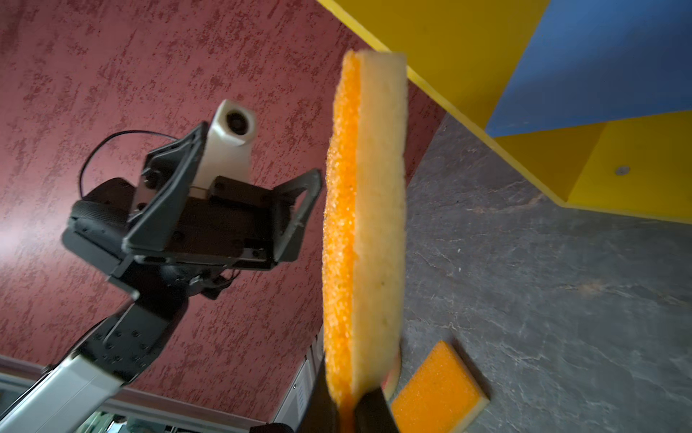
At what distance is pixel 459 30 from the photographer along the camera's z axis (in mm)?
199

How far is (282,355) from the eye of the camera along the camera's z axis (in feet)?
2.133

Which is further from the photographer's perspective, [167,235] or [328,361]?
[167,235]

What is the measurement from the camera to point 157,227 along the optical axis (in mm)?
140

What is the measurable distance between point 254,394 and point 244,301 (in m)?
0.253

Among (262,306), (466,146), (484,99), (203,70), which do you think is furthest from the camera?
(262,306)

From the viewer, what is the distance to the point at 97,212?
209mm

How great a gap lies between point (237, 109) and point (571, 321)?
14.06 inches

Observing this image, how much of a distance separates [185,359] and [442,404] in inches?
23.67

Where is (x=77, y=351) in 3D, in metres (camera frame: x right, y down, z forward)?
(-0.232, 0.116, 0.213)

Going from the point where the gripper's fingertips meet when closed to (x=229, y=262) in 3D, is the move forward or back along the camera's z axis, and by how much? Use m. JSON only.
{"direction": "forward", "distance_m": 0.092}

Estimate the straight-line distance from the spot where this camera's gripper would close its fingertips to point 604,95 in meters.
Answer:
0.194

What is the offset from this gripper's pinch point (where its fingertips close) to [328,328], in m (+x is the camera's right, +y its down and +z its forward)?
(-0.002, -0.021, -0.029)

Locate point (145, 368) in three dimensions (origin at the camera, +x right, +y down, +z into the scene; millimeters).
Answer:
(-182, 138, 225)

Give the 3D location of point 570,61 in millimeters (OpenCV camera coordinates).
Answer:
(160, -97, 169)

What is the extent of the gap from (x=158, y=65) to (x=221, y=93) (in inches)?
4.76

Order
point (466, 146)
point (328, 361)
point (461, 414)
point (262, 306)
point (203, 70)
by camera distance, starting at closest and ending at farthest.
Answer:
point (328, 361) → point (461, 414) → point (466, 146) → point (203, 70) → point (262, 306)

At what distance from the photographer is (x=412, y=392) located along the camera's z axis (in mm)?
306

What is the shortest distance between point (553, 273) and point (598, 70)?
183 millimetres

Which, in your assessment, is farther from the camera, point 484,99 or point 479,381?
point 479,381

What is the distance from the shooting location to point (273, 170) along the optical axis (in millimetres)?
570

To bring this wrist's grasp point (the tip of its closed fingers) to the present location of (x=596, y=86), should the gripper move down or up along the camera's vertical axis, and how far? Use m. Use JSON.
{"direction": "up", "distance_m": 0.120}

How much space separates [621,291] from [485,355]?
133 mm

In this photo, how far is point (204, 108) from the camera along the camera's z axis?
51.7cm

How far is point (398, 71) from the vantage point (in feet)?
0.212

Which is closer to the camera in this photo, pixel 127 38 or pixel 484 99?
pixel 484 99

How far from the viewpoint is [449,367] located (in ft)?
0.924
